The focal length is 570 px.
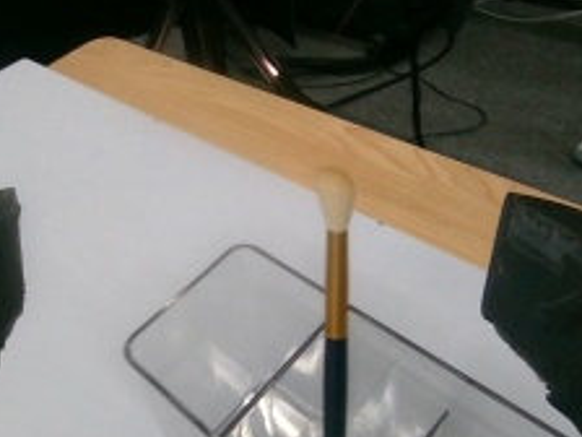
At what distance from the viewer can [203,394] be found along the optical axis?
0.201m

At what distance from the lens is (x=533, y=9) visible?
175.9 cm

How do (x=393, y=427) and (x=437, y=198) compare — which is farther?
(x=437, y=198)

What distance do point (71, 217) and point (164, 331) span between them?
20.8cm

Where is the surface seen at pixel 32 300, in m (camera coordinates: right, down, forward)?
(-0.153, 0.049, 0.316)

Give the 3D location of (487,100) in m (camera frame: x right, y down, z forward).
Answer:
(0.472, -0.292, 1.469)

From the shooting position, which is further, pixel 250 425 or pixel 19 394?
pixel 19 394

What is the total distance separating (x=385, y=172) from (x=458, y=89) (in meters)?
1.193

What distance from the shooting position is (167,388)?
18.7cm

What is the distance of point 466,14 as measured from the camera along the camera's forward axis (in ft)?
5.471

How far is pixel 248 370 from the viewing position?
0.720ft

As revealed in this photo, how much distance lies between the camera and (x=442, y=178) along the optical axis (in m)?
0.404

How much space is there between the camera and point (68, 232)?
353 millimetres

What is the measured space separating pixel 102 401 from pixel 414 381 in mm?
163

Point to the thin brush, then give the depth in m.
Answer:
(336, 313), 0.186 m

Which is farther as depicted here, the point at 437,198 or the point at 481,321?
the point at 437,198

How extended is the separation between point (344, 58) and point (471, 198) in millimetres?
1245

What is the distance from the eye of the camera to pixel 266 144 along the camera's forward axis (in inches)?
17.31
